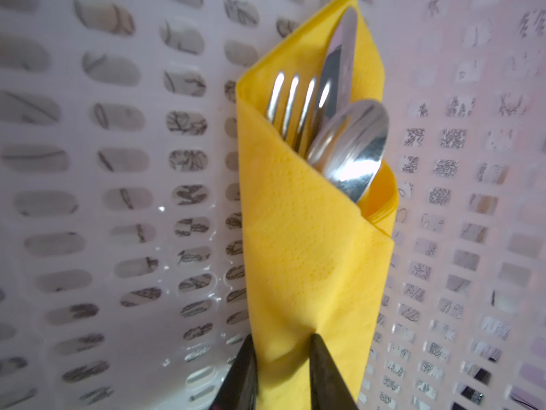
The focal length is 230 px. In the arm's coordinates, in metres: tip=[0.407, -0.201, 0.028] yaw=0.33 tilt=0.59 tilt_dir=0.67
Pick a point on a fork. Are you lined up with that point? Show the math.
Fork: at (290, 104)
Going straight down, the gripper lands at: (283, 348)
Gap right in the picture ~ -0.002 m
Gap up in the picture ~ 0.085 m
Picture right, in the arm's axes = (cos(yaw), sin(yaw)) = (cos(0.33), sin(0.33)) = (0.946, 0.324)
Picture up, in the arm's axes = (-sin(yaw), cos(yaw)) = (-0.324, 0.946)
Move = gap right * picture right + gap up * picture up = -0.002 * (0.946, 0.324) + 0.085 * (-0.324, 0.946) = (-0.029, 0.080) m
Goal = tip + move = (0.407, -0.201) + (-0.029, 0.080) = (0.378, -0.121) m
Length of the move = sqrt((-0.029)**2 + 0.080**2) = 0.085 m
Lined up (within 0.02 m)? 0.085 >= 0.02, so no
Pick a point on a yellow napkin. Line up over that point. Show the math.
Yellow napkin: at (307, 248)
Going straight down, the gripper lands at: (283, 348)
Gap right in the picture ~ -0.001 m
Gap up in the picture ~ 0.047 m
Picture right, in the arm's axes = (cos(yaw), sin(yaw)) = (cos(0.33), sin(0.33)) = (0.946, 0.324)
Picture up, in the arm's axes = (-sin(yaw), cos(yaw)) = (-0.324, 0.946)
Move = gap right * picture right + gap up * picture up = -0.001 * (0.946, 0.324) + 0.047 * (-0.324, 0.946) = (-0.016, 0.044) m
Goal = tip + move = (0.407, -0.201) + (-0.016, 0.044) = (0.391, -0.157) m
Length of the move = sqrt((-0.016)**2 + 0.044**2) = 0.047 m
Already lined up (within 0.02 m)? 0.047 >= 0.02, so no
